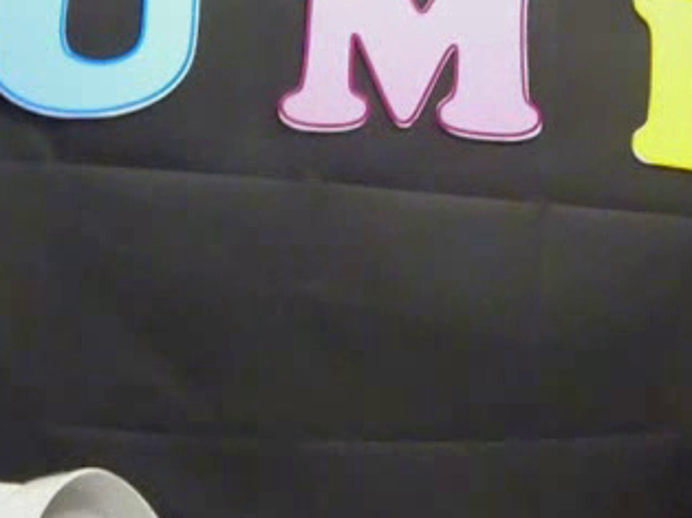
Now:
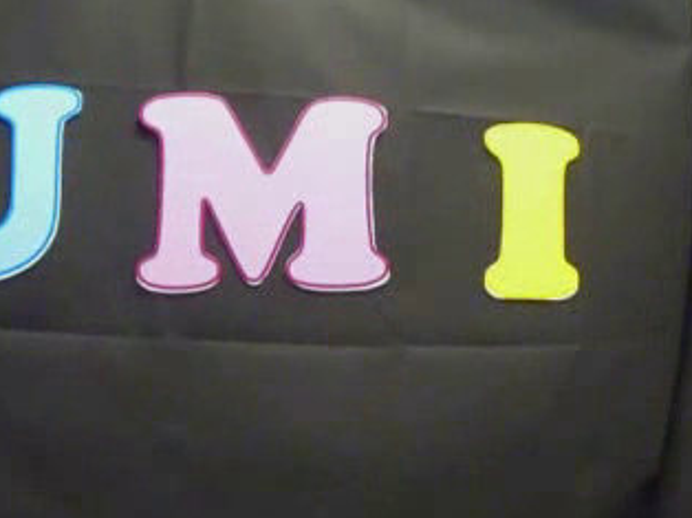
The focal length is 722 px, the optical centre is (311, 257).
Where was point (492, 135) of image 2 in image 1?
out of view
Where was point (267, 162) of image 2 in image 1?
[421, 1]
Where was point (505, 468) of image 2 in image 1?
[639, 345]
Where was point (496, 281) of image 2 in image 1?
[644, 144]
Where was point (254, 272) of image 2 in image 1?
[404, 113]
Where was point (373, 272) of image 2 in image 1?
[525, 122]
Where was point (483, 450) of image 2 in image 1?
[621, 325]
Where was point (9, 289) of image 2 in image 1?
[136, 124]
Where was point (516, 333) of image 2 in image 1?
[658, 202]
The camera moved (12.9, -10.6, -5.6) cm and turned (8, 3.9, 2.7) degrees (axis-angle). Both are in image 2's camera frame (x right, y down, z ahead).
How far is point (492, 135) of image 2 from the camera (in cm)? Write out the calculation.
Same point in image 1: out of view, so can't triangulate
Depth ≈ 108.5 cm
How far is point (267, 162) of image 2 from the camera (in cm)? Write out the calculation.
Same point in image 1: (421, 1)
Lens distortion: too large to triangulate
Depth ≈ 101.8 cm
